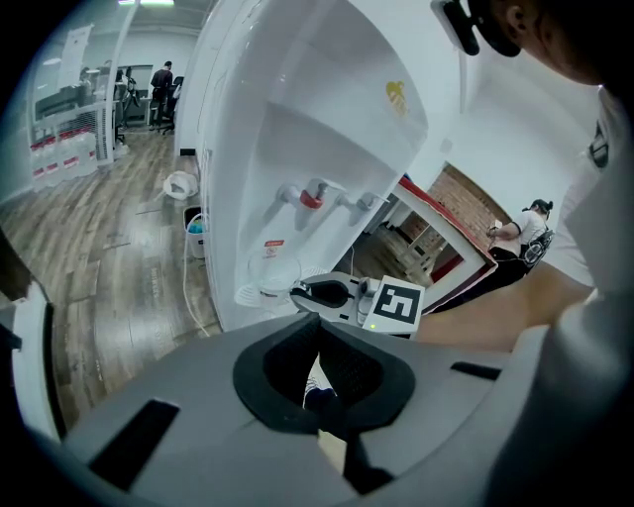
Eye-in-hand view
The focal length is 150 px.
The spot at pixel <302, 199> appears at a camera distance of 147 mm.
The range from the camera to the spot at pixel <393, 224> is 2289 mm.
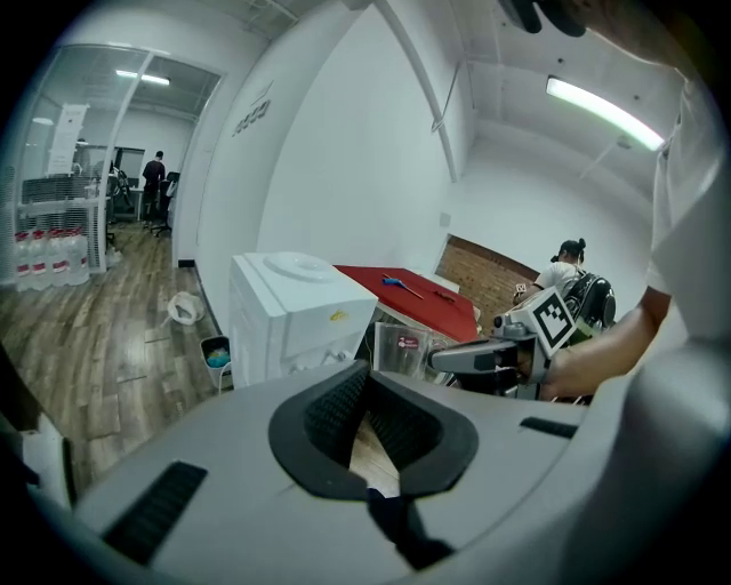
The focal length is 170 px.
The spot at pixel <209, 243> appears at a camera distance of 1010 mm.
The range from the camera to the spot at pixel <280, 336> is 266 mm.
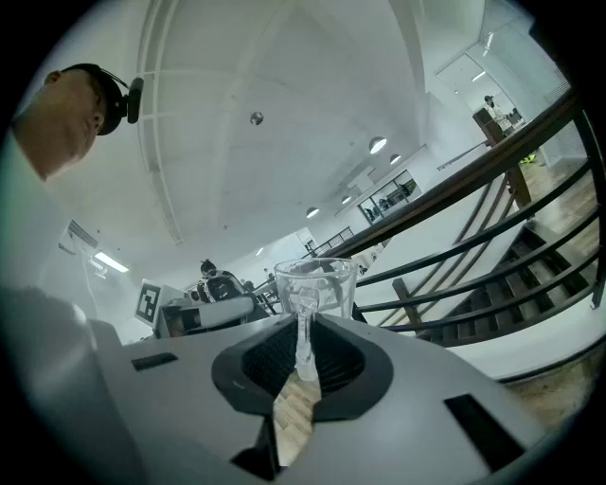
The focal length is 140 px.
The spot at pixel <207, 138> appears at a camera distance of 1800 mm.
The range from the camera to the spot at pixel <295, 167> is 3580 mm.
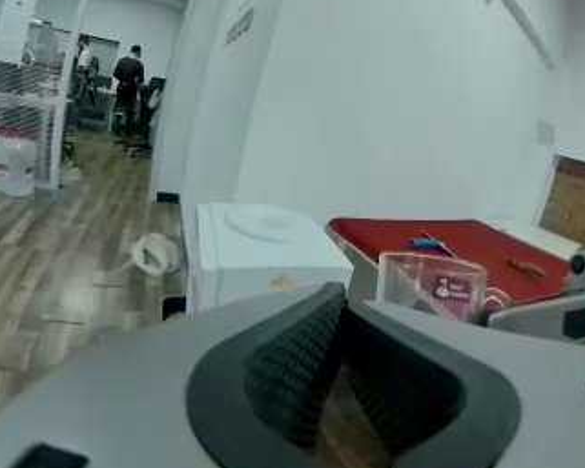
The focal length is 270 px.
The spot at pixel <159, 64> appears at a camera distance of 3558 mm.
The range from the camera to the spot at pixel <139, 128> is 3434 mm.
